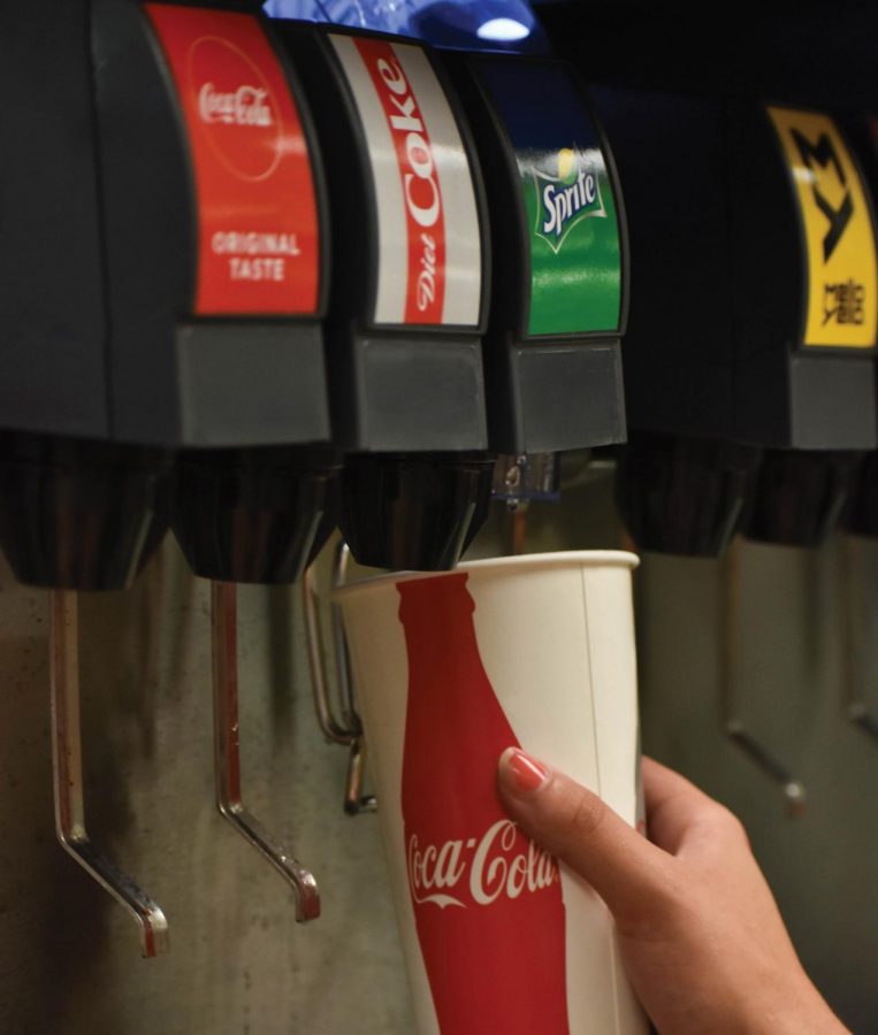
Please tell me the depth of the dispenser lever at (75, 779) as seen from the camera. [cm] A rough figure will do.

71 cm

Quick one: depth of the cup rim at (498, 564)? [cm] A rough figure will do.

70 cm

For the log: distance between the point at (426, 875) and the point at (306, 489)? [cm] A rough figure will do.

14 cm

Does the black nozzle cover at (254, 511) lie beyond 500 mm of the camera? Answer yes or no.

yes

